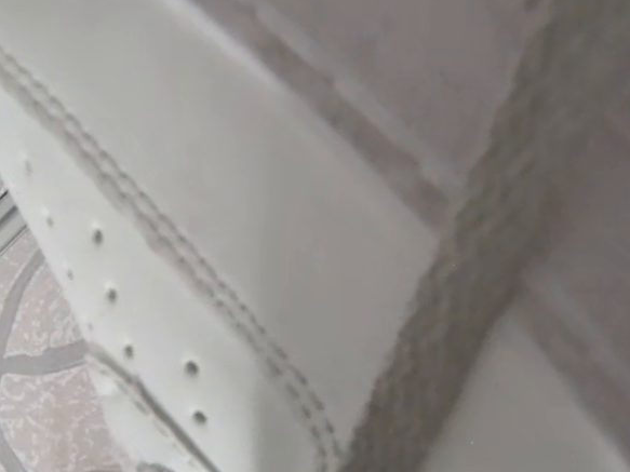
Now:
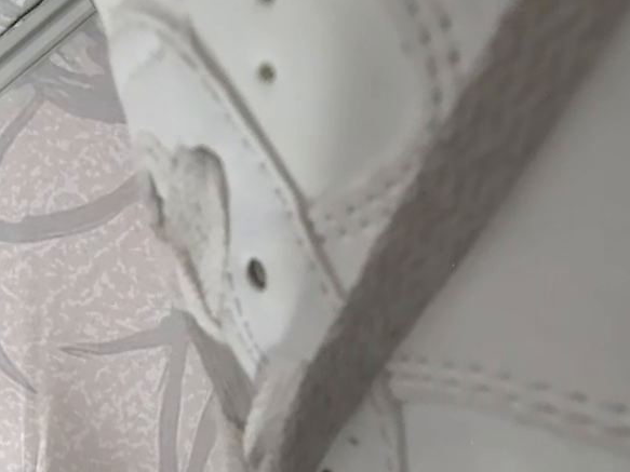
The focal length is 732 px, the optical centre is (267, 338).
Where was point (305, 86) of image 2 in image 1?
[229, 430]
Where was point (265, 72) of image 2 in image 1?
[198, 417]
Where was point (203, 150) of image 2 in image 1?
[160, 467]
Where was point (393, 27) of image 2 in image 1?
[289, 406]
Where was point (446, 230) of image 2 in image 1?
out of view
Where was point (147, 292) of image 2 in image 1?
hidden
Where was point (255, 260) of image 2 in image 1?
out of view
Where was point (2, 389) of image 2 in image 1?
out of view
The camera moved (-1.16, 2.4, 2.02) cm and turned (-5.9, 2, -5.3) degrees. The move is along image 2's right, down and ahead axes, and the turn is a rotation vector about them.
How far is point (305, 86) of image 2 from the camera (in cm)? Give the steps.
Match in image 1: (229, 430)
Lens distortion: small, but non-square pixels can throw off triangulation
Depth by eye ≈ 7.1 cm
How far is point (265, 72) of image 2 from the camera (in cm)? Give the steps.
Match in image 1: (198, 417)
Lens distortion: small, but non-square pixels can throw off triangulation
Depth by eye ≈ 7.3 cm
